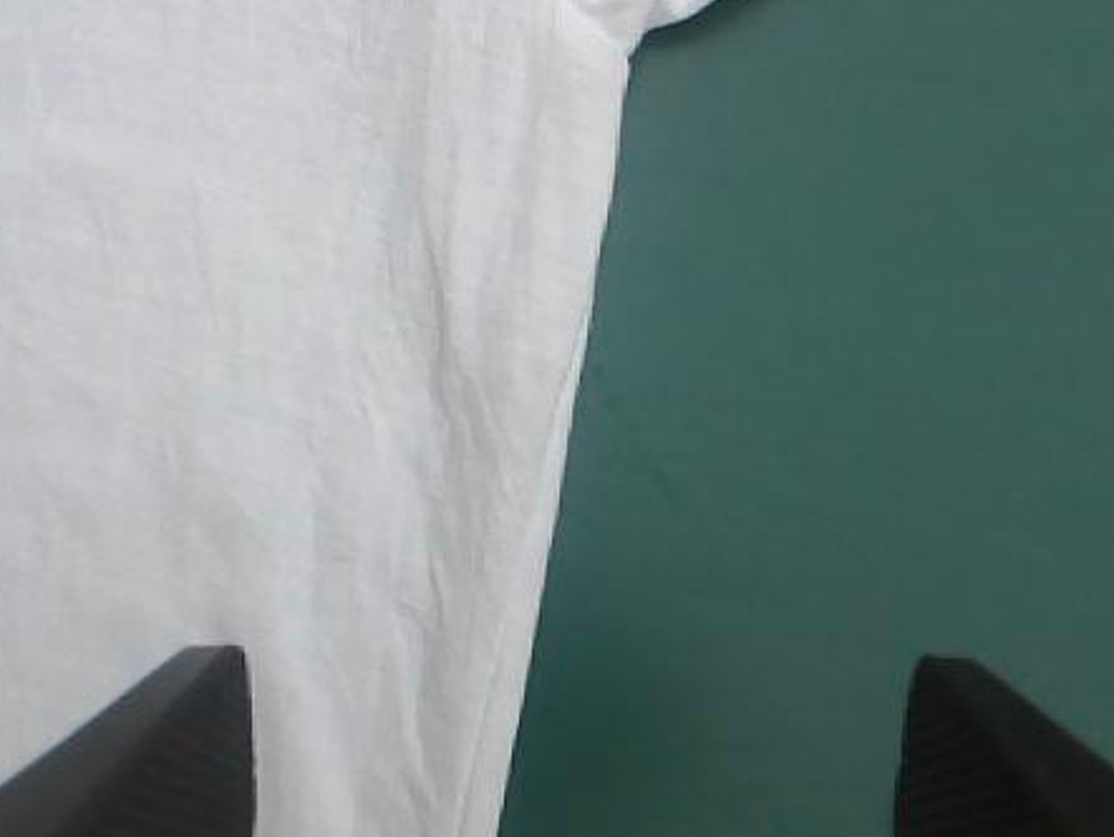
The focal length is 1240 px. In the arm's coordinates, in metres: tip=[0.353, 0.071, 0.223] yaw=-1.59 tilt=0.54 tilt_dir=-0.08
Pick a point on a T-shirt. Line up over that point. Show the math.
T-shirt: at (139, 245)
Spot straight below the gripper: (538, 681)
Offset right in the picture ≈ -0.086 m
Offset up in the picture ≈ 0.088 m
Picture right, in the arm's axes = (cos(yaw), sin(yaw)) = (cos(-1.59), sin(-1.59)) = (-0.019, -1.000)
Picture up, in the arm's axes = (-sin(yaw), cos(yaw)) = (1.000, -0.019)
Move = offset right * picture right + offset up * picture up = -0.086 * (-0.019, -1.000) + 0.088 * (1.000, -0.019) = (0.090, 0.084) m
New position = tip + move = (0.353, 0.071) + (0.090, 0.084) = (0.443, 0.155) m
Distance to move = sqrt(0.090^2 + 0.084^2) = 0.123 m
Lined up before moving (within 0.02 m)? 0.123 >= 0.02, so no
